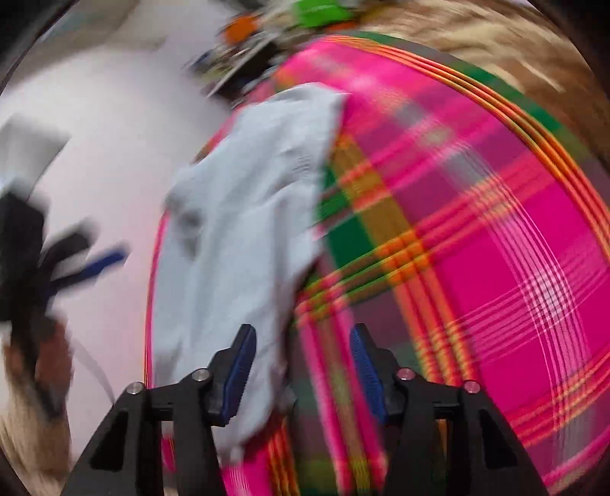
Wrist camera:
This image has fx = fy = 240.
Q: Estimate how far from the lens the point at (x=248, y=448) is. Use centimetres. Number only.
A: 16.1
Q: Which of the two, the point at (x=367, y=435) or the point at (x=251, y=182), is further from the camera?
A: point at (x=251, y=182)
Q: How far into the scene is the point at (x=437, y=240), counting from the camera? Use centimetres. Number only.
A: 12.0
